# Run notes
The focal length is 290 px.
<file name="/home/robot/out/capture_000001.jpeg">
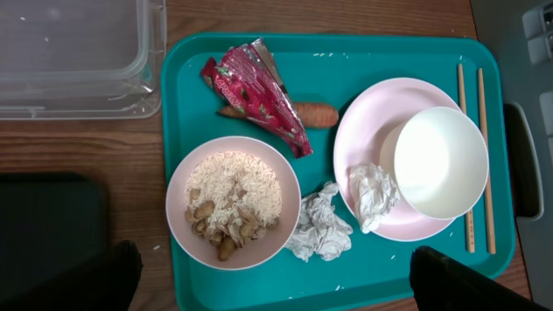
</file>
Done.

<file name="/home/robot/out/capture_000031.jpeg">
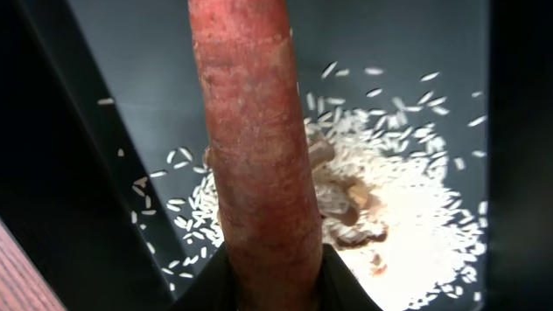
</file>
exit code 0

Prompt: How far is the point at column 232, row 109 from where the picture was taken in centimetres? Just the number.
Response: 6.4

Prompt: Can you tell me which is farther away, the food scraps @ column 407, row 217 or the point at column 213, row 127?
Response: food scraps @ column 407, row 217

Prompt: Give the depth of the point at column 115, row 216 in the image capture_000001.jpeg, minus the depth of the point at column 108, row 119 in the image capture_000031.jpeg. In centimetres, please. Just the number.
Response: 16.1

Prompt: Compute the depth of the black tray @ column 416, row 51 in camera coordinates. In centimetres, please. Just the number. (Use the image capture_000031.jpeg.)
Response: 10.7

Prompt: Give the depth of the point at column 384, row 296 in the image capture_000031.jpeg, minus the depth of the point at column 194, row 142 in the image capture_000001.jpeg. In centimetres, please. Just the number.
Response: -14.2

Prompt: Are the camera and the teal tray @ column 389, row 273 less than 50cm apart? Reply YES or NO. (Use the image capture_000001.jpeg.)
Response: YES.

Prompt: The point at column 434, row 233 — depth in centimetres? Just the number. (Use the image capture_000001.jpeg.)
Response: 32.5

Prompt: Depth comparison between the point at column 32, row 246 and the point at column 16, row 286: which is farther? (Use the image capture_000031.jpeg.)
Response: point at column 16, row 286

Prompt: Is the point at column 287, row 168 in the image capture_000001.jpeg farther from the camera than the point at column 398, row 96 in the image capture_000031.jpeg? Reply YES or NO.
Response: YES.

